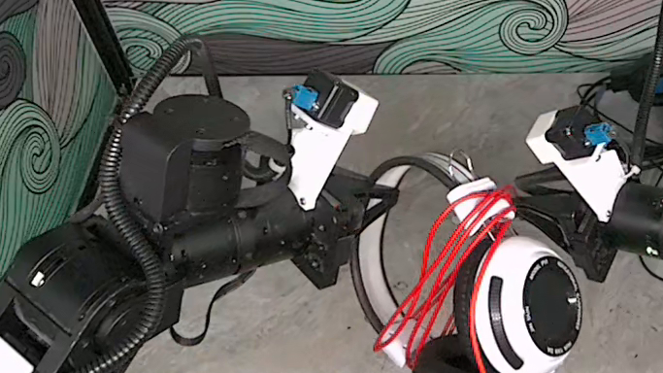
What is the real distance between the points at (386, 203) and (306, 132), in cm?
12.1
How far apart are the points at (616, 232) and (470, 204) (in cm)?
14.3
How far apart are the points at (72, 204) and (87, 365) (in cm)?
84.7
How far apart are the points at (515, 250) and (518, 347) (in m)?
0.064
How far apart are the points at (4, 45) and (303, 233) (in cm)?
68.2
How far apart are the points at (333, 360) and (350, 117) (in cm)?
52.0
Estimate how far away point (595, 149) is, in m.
0.528
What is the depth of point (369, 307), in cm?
57.9
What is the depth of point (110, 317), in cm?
38.2
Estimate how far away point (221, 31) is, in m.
1.198
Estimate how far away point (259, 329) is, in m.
0.940
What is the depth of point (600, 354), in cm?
92.4
